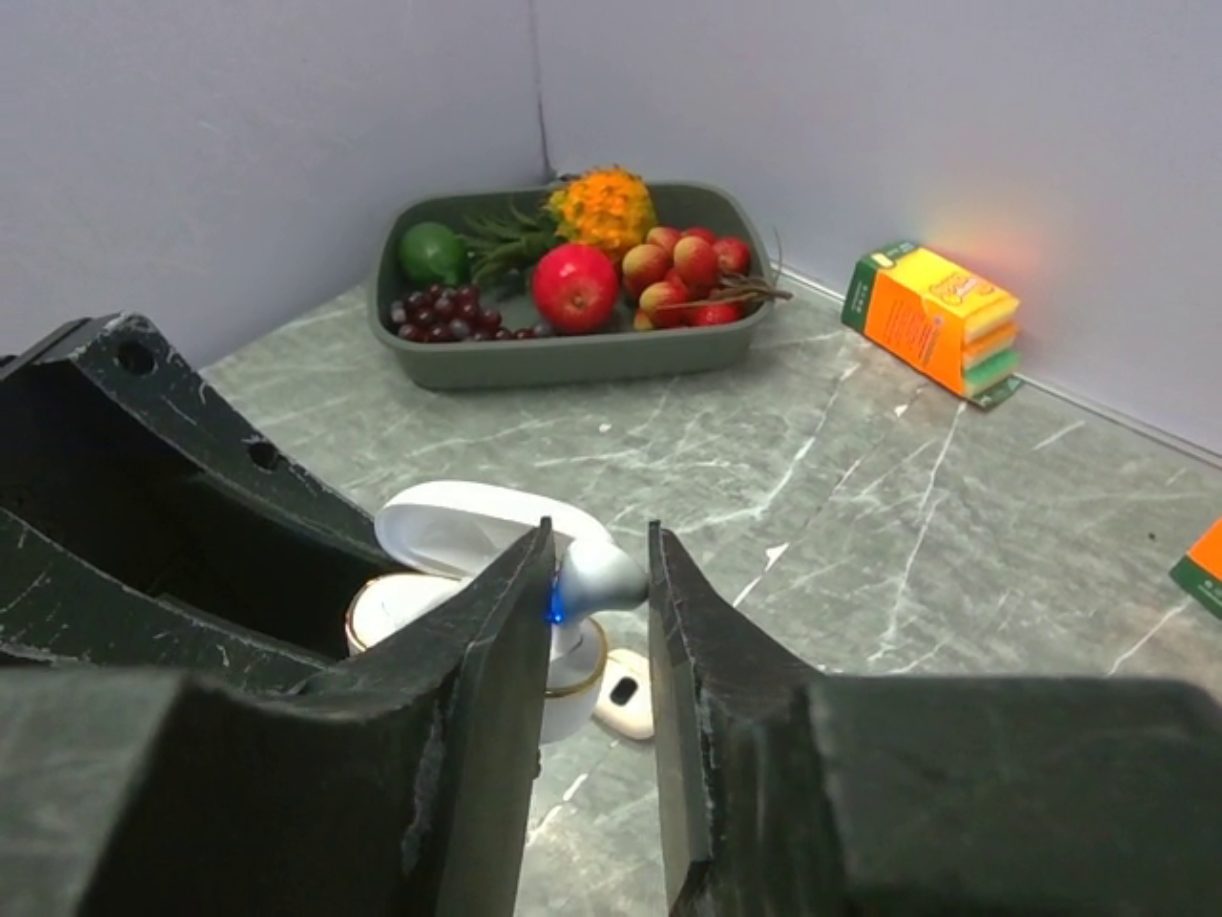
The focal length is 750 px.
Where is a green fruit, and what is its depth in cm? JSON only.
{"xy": [430, 249], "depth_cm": 70.4}
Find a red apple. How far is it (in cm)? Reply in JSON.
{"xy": [575, 285], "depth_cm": 65.3}
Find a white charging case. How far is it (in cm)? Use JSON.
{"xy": [447, 530], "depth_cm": 16.0}
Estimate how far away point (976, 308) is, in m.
0.624
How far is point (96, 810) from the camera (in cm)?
3.1
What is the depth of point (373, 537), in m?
0.170
